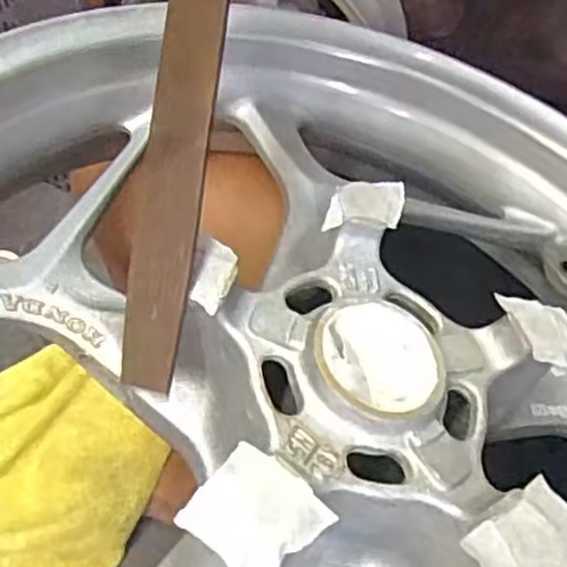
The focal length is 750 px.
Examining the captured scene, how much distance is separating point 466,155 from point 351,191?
0.396 feet

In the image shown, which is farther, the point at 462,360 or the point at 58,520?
the point at 58,520

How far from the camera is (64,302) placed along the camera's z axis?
269 mm

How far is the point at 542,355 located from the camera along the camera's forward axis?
0.26 m

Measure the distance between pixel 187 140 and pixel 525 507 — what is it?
140 millimetres

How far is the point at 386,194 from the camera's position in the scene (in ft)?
0.91

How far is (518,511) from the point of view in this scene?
0.721 feet

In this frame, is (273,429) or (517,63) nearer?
(273,429)

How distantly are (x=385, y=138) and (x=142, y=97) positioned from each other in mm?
123

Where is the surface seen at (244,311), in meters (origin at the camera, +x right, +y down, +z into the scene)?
(-0.013, 0.008, 0.242)

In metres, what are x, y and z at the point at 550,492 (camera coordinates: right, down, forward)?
(0.074, 0.057, 0.226)

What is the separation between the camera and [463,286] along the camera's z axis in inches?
16.71

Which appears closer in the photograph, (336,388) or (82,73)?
(336,388)

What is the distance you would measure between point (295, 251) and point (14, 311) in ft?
0.37

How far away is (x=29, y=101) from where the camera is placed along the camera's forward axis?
297 millimetres

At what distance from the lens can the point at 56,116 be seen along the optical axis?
1.027ft

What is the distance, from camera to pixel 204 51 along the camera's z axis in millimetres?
219

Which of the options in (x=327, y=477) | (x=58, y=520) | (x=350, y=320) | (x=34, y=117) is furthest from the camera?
(x=58, y=520)

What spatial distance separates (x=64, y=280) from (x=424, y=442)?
0.14 metres

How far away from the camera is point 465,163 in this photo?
14.71 inches

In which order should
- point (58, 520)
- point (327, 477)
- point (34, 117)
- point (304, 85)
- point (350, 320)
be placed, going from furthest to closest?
point (58, 520), point (304, 85), point (34, 117), point (350, 320), point (327, 477)

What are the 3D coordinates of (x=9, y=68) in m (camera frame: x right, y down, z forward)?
(-0.108, -0.085, 0.280)
